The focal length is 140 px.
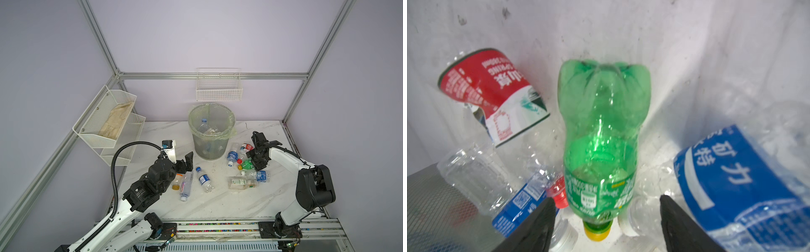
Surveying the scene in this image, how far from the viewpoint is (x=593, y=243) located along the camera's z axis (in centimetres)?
21.9

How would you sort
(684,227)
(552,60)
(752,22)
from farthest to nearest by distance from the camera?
1. (552,60)
2. (752,22)
3. (684,227)

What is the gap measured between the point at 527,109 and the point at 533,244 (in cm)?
8.3

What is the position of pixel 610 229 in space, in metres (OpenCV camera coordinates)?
(0.007, 0.139, 0.197)

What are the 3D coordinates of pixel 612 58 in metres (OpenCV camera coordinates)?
(0.005, -0.051, 0.122)

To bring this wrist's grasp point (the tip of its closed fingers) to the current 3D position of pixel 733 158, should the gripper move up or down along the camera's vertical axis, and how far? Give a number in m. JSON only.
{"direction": "up", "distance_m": 0.032}

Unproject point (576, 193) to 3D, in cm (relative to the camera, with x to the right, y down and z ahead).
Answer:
(-2.1, 4.6, 10.0)

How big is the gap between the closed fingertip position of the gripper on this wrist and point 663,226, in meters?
0.038

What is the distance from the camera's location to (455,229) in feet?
0.518

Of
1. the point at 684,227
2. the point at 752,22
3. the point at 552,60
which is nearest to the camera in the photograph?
the point at 684,227

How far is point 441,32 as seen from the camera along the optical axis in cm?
15.6

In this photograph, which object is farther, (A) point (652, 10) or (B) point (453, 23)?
(B) point (453, 23)

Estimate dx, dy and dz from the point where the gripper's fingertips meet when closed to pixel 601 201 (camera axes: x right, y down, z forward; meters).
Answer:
(-0.004, 0.000, 0.003)

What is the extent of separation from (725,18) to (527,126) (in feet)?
0.524

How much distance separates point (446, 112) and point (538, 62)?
178mm

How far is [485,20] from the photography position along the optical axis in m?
0.138

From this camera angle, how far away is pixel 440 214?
15.8cm

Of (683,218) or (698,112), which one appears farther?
(698,112)

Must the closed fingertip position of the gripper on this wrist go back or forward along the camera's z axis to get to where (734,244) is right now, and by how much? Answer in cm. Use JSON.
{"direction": "back", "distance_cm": 2.1}

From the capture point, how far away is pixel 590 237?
0.141 meters

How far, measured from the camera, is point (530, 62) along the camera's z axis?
0.141m

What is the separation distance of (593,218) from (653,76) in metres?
0.115

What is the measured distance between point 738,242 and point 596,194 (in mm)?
79

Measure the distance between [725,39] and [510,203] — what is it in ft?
0.738

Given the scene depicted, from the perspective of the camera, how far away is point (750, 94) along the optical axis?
0.348ft

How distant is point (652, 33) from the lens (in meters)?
0.108

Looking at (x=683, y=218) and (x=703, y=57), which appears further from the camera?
(x=703, y=57)
